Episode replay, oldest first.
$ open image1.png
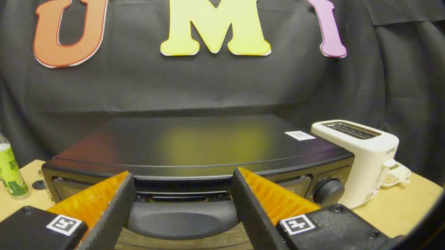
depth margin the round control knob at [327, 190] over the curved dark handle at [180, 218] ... 0.064 m
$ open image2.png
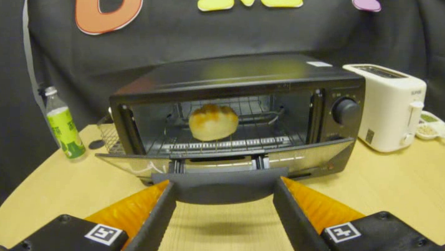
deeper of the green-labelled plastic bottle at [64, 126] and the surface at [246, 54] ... the surface at [246, 54]
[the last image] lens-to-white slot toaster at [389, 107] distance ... 0.273 m
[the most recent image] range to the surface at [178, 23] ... 0.523 m
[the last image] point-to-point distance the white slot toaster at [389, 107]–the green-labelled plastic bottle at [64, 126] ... 0.652 m
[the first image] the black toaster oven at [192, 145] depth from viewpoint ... 0.217 m
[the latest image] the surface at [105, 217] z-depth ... 0.088 m
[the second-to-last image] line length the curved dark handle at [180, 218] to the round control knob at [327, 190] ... 0.152 m
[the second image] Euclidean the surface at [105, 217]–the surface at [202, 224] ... 0.193 m
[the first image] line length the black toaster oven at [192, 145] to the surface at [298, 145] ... 0.122 m
